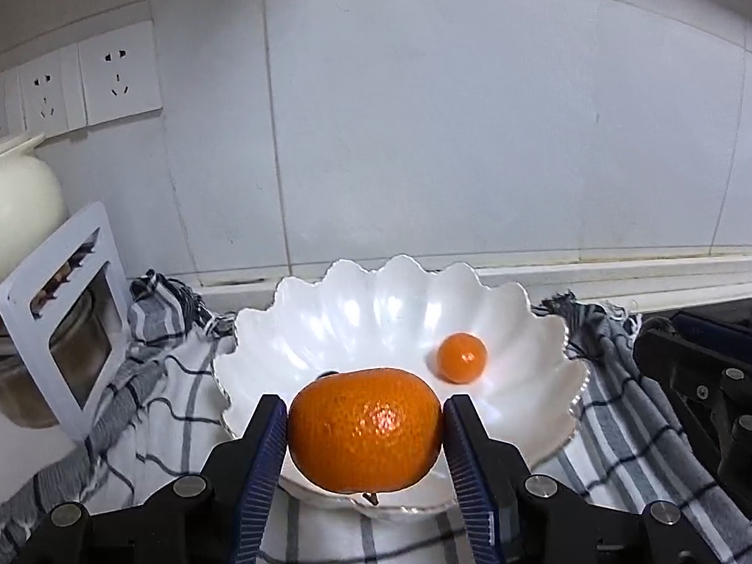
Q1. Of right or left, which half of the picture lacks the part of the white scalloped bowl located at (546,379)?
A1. Left

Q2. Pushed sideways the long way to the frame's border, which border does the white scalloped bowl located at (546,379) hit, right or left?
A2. Left

